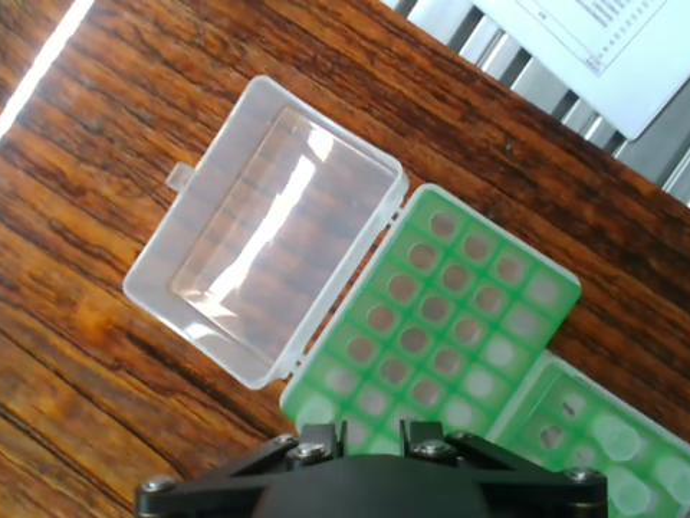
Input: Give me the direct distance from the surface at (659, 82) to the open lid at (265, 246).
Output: They're about 272 mm apart.
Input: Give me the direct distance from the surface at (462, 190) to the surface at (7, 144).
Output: They're about 293 mm apart.
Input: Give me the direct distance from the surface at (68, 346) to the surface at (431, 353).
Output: They're about 266 mm apart.
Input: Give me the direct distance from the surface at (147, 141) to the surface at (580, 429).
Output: They're about 310 mm apart.
